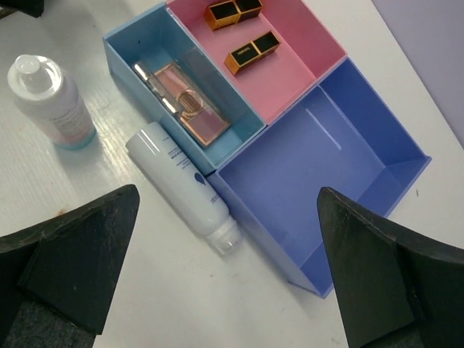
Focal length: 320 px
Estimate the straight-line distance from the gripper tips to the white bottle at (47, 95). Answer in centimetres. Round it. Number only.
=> 15
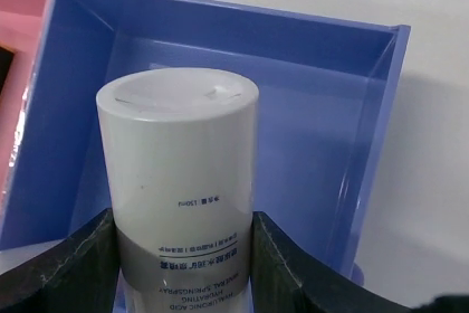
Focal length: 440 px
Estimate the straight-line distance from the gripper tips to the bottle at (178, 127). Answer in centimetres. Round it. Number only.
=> 5
